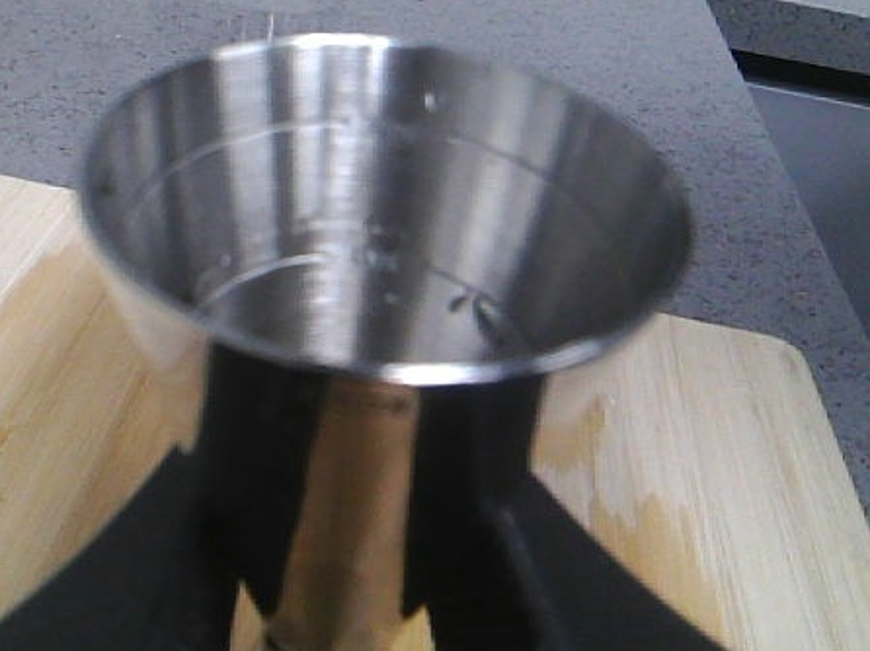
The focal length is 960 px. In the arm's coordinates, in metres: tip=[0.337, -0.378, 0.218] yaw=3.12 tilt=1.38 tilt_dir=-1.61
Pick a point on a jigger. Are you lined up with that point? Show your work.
Jigger: pixel (361, 236)
Going straight down, the gripper lands at: (339, 472)
Offset right in the image ≈ -0.002 m
Offset up in the image ≈ 0.001 m
Image right, in the arm's axes = (cos(yaw), sin(yaw)) = (cos(3.12), sin(3.12)) = (-1.000, 0.022)
Image up, in the arm's axes = (-sin(yaw), cos(yaw)) = (-0.022, -1.000)
Move = offset right × image right + offset up × image up = -0.002 × (-1.000, 0.022) + 0.001 × (-0.022, -1.000) = (0.002, -0.001) m
Goal = tip + move = (0.337, -0.378) + (0.002, -0.001) = (0.339, -0.379) m
Distance to move = √(0.002² + (-0.001)²) = 0.002 m
Lined up (within 0.02 m)? 0.002 < 0.02, so yes
